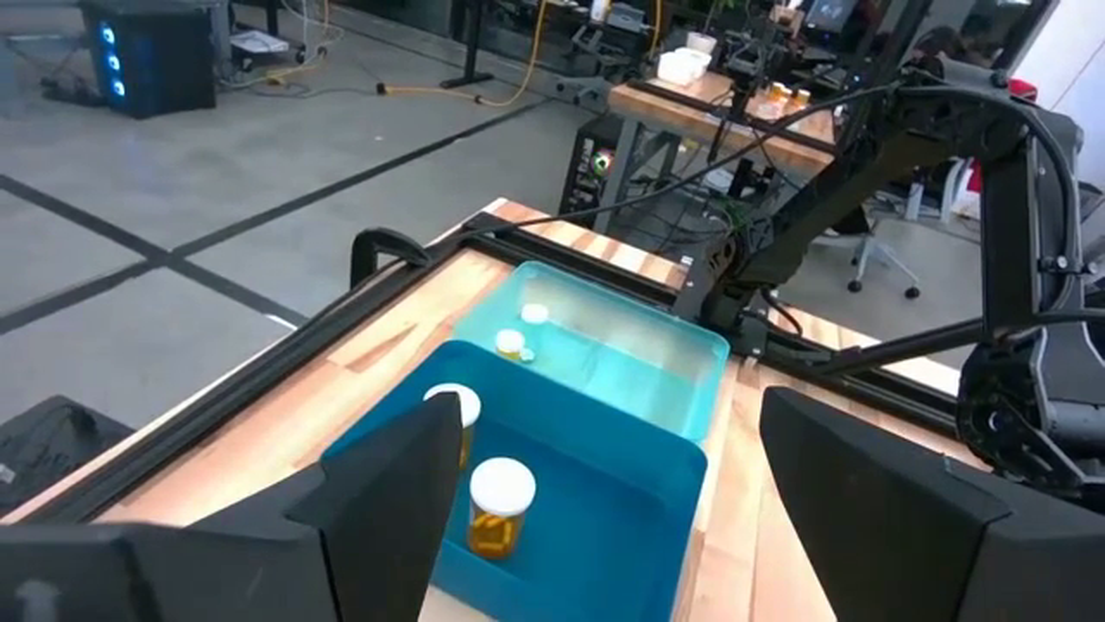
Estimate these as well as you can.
please estimate depth for the white cap seen at (505, 484)
Answer: Approx. 399 mm
Does the white cap seen at (505, 484) measure less than 18 mm from side to side? Reply YES or NO.
Answer: NO
